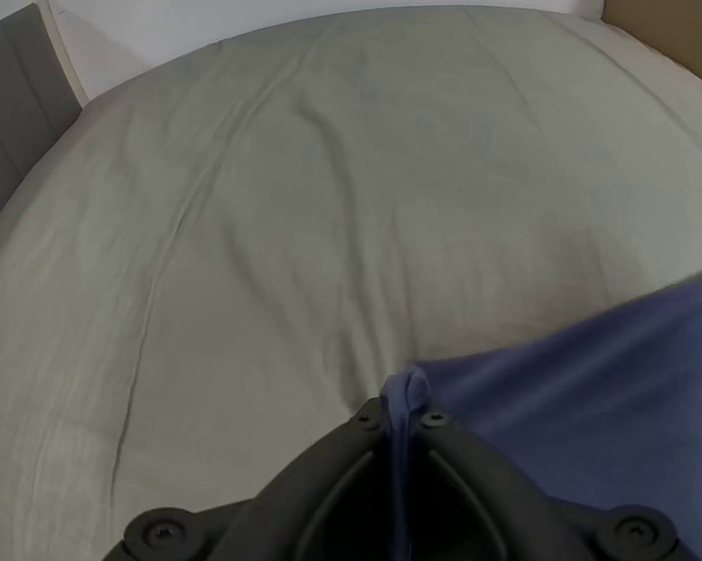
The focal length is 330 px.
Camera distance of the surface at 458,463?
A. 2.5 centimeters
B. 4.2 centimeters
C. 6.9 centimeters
C

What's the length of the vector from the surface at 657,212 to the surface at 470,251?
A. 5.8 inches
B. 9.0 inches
A

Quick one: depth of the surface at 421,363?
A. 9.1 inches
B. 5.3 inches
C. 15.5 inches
B

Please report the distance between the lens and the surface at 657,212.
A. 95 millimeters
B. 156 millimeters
B

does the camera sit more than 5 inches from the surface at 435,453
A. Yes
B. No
B

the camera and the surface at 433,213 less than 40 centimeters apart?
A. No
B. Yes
B

